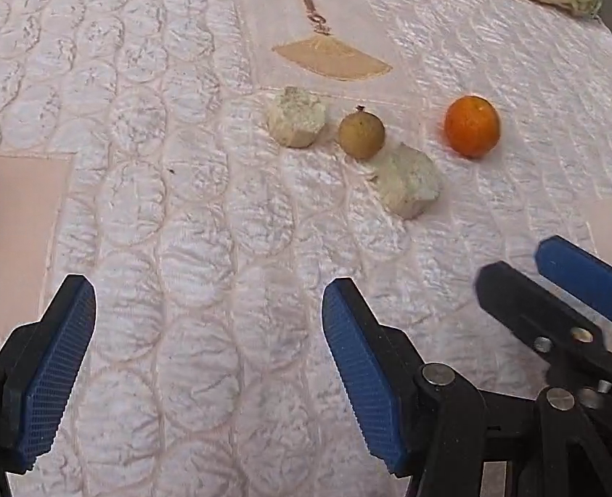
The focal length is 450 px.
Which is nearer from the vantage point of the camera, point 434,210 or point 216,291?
point 216,291

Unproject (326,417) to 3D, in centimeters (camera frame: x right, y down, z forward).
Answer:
(1.0, 6.3, 16.0)

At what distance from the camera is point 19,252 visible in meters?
0.15

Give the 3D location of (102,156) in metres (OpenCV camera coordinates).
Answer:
(-0.091, -0.041, 0.184)

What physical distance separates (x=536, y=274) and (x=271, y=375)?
14.9 cm

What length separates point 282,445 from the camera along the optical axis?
0.496 ft

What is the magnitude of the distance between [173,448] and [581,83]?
41.6 centimetres

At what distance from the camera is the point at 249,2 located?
26.8 centimetres

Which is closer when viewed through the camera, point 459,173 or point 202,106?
point 202,106

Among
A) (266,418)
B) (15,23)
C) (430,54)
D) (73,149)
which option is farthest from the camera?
(430,54)

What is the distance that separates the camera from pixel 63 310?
92mm

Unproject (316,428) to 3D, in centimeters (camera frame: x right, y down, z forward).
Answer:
(0.6, 6.7, 15.7)

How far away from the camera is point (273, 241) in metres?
0.19

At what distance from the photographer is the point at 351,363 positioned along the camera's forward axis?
0.339 ft

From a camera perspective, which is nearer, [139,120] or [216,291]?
[216,291]

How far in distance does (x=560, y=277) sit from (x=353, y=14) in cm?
22.5

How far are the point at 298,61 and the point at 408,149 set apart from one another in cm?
9.0

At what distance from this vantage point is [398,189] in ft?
0.68

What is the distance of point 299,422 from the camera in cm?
15.7

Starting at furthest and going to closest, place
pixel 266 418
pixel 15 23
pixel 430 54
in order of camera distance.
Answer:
1. pixel 430 54
2. pixel 15 23
3. pixel 266 418

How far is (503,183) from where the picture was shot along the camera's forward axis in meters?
0.24

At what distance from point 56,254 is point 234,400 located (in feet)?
0.29

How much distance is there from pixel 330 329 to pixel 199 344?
0.205 ft
